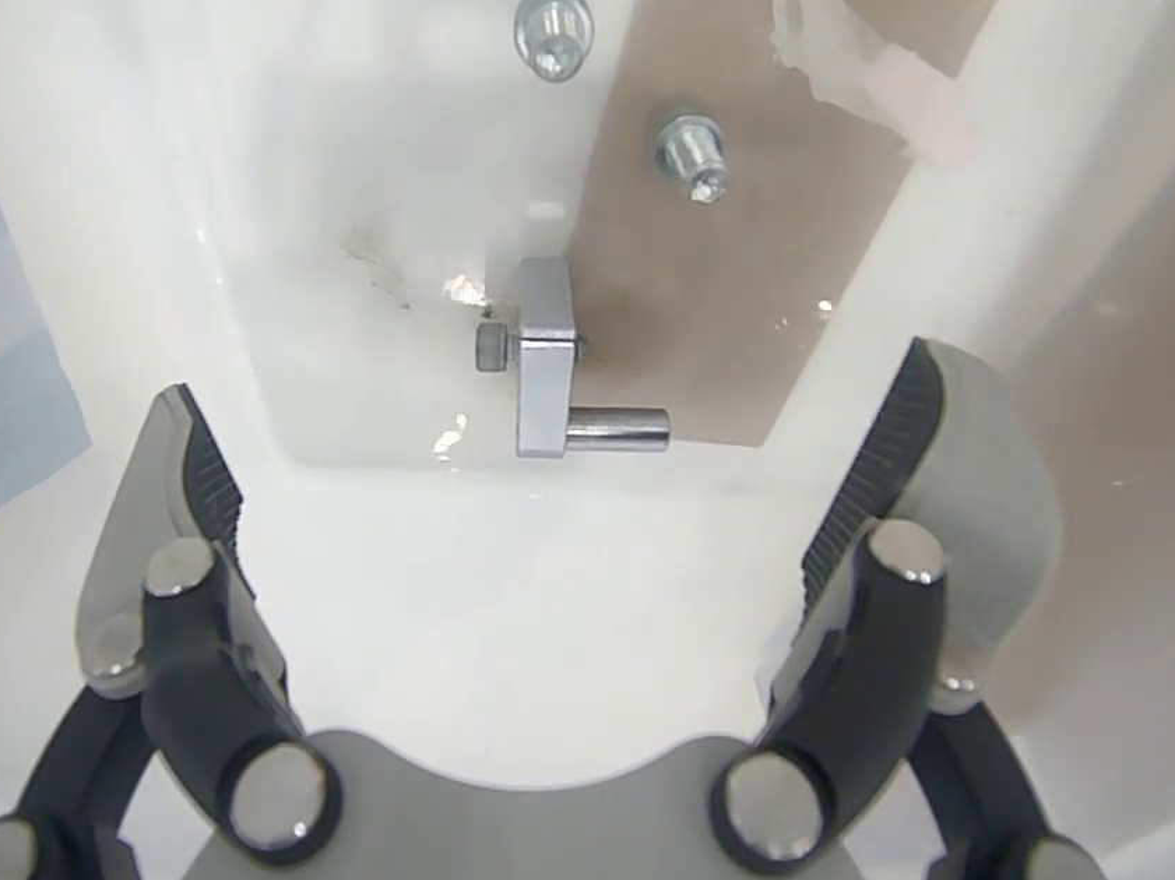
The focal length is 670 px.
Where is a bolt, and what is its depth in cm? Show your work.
Location: (552, 34)
Endpoints: (524, 61), (584, 0)
Size in the image = √((584 - 524)² + (61 - 0)²) = 86 px
True size ≈ 1.3 cm
Depth = focal length × true size / size in the image = 670 × 1.3 / 86 = 10.1 cm
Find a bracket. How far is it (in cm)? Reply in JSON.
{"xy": [546, 377], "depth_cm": 13.4}
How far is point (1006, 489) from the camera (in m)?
0.086
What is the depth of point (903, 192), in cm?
13.2
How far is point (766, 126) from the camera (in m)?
0.122
